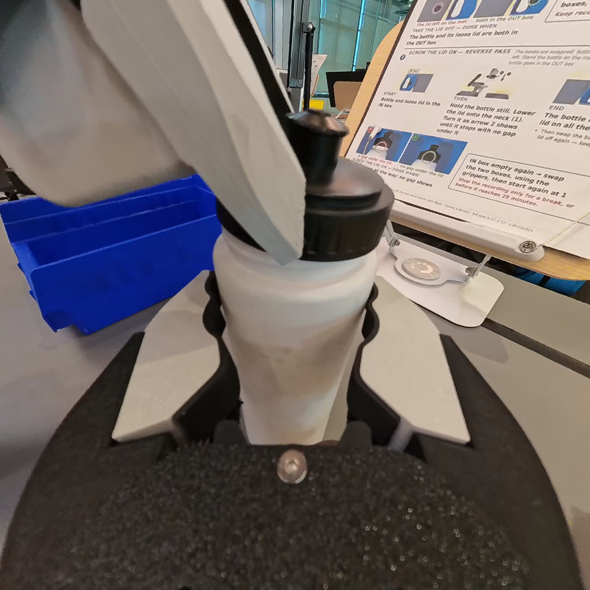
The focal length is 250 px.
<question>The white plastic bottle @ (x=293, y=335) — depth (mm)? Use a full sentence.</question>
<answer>The z-distance from the camera to the white plastic bottle @ (x=293, y=335) is 98 millimeters.</answer>
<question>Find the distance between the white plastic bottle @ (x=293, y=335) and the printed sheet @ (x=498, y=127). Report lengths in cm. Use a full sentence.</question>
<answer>As the crow flies, the white plastic bottle @ (x=293, y=335) to the printed sheet @ (x=498, y=127) is 33.0 centimeters.</answer>
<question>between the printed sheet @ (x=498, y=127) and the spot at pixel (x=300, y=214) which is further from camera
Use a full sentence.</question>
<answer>Of the printed sheet @ (x=498, y=127) and the spot at pixel (x=300, y=214), the more distant from the viewpoint is the printed sheet @ (x=498, y=127).</answer>
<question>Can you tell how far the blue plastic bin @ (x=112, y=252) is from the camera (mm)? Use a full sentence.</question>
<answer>Looking through the camera, the blue plastic bin @ (x=112, y=252) is about 260 millimeters away.</answer>
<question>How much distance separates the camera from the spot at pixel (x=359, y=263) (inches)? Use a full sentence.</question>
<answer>The range from the camera to the spot at pixel (x=359, y=263) is 3.6 inches.</answer>
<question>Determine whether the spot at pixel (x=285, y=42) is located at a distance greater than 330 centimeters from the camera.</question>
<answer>yes</answer>
